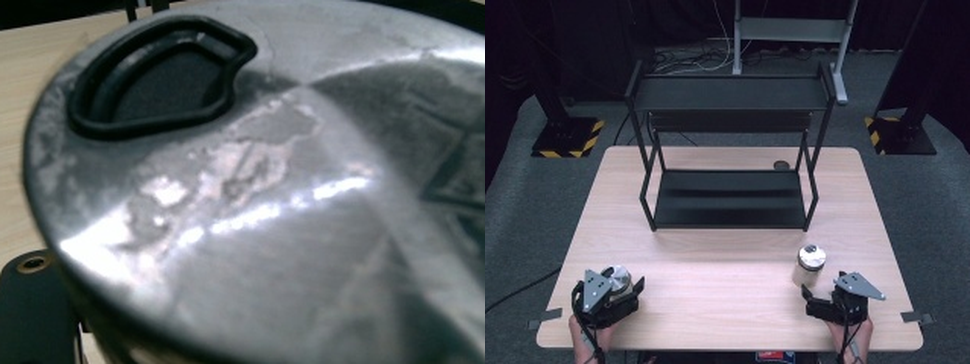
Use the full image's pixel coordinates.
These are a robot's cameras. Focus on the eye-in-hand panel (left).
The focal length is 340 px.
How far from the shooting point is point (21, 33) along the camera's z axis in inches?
16.55

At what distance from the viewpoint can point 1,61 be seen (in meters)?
0.36

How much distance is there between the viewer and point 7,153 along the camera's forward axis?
24.2cm

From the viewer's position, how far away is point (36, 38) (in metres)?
0.41

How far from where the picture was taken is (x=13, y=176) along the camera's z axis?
0.733 feet
